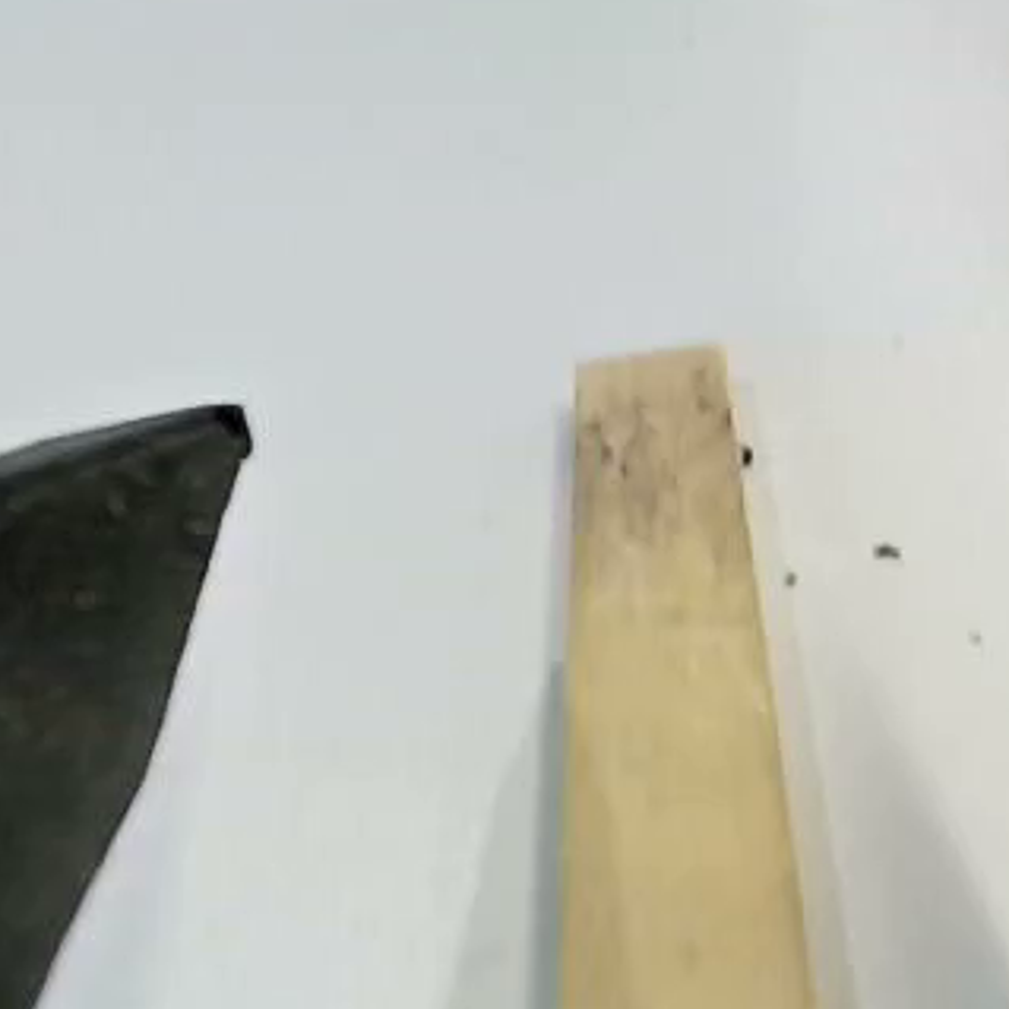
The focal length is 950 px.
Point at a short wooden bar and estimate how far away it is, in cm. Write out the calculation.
Pixel: (684, 808)
Opposite edges: (567, 718), (779, 718)
Size in the image = 779 - 567 = 212 px
Real size ~ 2.7 cm
Distance from the camera = focal length * real size / size in the image = 950 * 2.7 / 212 = 12.1 cm
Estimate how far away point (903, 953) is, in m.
0.118
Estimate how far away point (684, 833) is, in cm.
11.3
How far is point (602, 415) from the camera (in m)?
0.161
